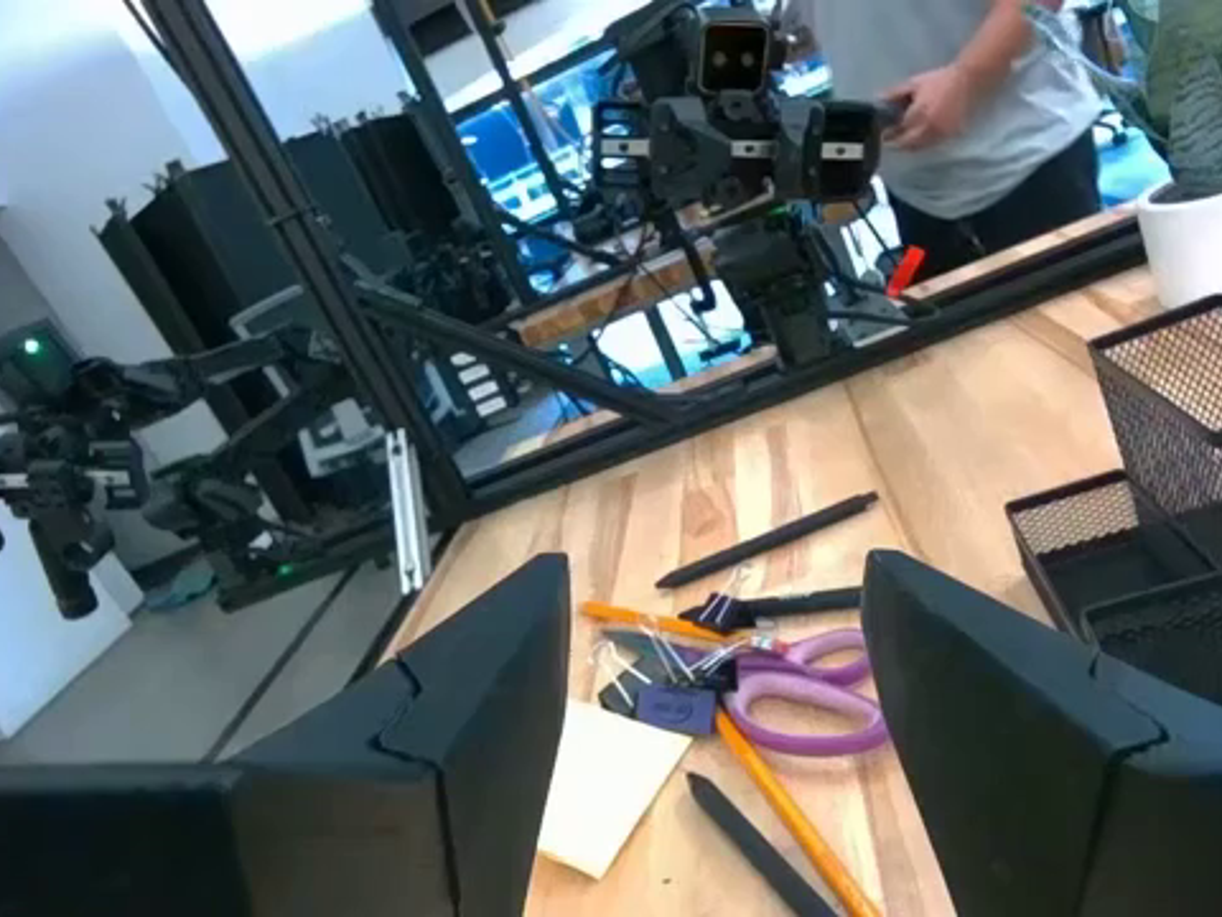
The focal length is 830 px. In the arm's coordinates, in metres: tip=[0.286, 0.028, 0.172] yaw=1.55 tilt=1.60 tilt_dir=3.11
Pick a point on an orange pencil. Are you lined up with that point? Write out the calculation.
Orange pencil: at (808, 831)
Spot straight below the gripper: below the picture
Error right in the picture ~ -0.036 m
Error up in the picture ~ 0.151 m
Picture right, in the arm's axes = (cos(yaw), sin(yaw)) = (cos(1.55), sin(1.55)) = (0.021, 1.000)
Picture up, in the arm's axes = (-sin(yaw), cos(yaw)) = (-1.000, 0.021)
Move = error right * picture right + error up * picture up = -0.036 * (0.021, 1.000) + 0.151 * (-1.000, 0.021) = (-0.152, -0.033) m
Goal = tip + move = (0.286, 0.028) + (-0.152, -0.033) = (0.134, -0.005) m
Length of the move = sqrt((-0.152)**2 + (-0.033)**2) = 0.156 m
Lined up (within 0.02 m)? 0.156 >= 0.02, so no
